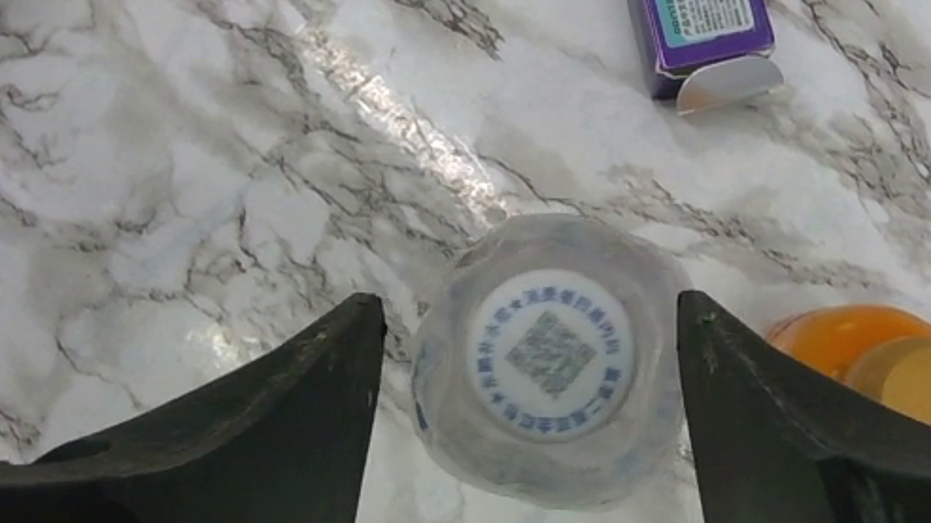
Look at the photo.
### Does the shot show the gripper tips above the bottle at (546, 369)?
yes

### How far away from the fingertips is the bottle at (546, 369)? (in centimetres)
1.2

